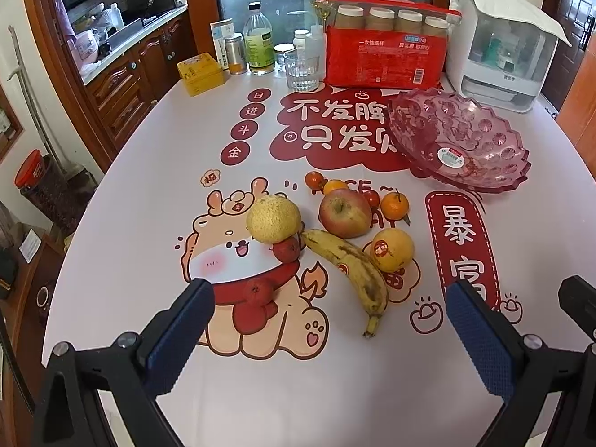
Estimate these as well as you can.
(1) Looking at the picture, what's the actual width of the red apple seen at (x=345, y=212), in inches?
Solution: Roughly 2.6 in.
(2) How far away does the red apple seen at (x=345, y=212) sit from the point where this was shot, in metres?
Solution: Roughly 0.332 m.
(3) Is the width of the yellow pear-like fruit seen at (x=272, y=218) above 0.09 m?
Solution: Nope.
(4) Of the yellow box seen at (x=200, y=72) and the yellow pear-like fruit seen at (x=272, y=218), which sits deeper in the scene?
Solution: The yellow box.
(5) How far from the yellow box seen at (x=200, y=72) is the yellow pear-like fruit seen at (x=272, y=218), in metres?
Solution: Roughly 0.530 m.
